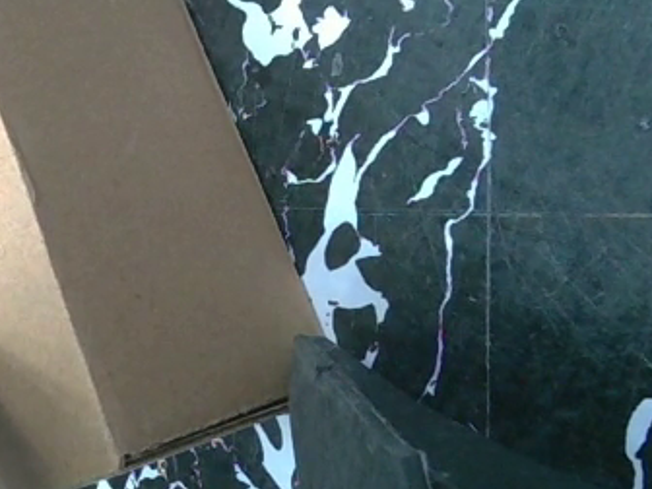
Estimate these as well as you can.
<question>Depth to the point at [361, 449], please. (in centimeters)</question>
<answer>10.5 centimeters</answer>
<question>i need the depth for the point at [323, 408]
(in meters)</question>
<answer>0.125 meters</answer>
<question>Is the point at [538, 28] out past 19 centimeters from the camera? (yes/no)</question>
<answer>no</answer>
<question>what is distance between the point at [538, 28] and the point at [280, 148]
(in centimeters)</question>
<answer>5.3 centimeters</answer>
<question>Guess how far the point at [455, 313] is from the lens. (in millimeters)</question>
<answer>155 millimeters</answer>
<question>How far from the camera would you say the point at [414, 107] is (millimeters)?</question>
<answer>156 millimeters</answer>
